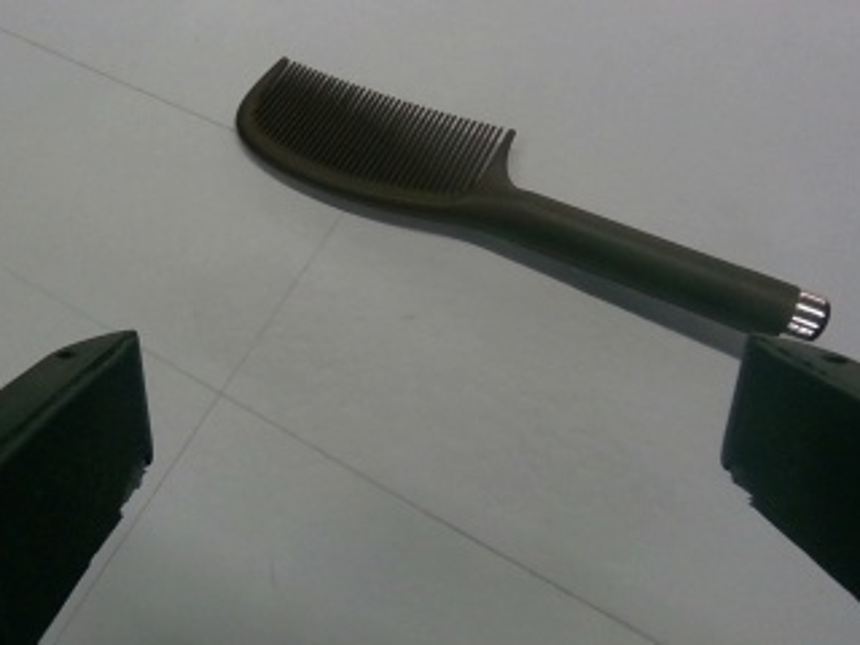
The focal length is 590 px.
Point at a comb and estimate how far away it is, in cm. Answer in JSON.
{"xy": [407, 157], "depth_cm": 21.9}
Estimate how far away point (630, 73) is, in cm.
23.5
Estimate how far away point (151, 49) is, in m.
0.254
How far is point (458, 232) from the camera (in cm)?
21.2
